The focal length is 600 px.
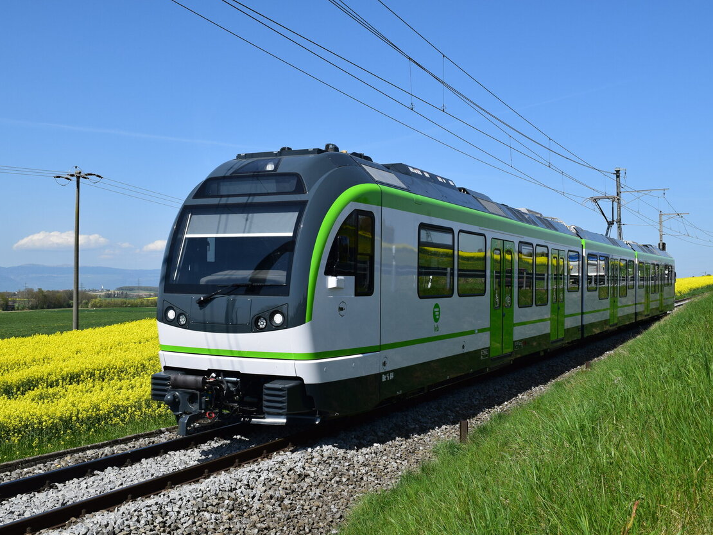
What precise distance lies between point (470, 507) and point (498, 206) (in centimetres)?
950

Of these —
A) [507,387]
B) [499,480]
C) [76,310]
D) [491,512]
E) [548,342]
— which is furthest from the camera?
[76,310]

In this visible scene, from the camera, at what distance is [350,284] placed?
7481mm

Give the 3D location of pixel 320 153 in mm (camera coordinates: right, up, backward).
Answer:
(-489, 1550, -8154)

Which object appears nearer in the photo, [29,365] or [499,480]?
[499,480]

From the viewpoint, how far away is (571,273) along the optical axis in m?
16.2

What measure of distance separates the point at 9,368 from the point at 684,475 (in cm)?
1351

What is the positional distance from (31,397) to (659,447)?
9886 mm

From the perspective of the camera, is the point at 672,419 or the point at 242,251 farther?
the point at 242,251

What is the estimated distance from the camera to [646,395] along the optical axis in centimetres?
550

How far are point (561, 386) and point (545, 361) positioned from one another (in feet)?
18.2

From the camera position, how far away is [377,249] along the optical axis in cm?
792

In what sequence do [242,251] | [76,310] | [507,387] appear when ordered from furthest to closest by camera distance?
[76,310] > [507,387] > [242,251]

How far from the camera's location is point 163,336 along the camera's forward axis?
785cm

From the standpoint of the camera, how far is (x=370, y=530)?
189 inches

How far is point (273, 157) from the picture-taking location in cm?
835

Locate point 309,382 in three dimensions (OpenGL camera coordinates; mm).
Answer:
(-553, -1335, -6980)

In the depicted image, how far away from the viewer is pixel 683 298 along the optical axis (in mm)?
47273

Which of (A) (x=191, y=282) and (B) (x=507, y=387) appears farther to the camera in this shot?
(B) (x=507, y=387)

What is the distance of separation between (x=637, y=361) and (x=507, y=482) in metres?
4.83

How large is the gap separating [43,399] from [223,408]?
4.70m

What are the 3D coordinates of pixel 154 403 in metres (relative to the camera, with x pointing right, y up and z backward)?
(-3.28, -2.20, -9.68)

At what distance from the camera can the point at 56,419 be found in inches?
339
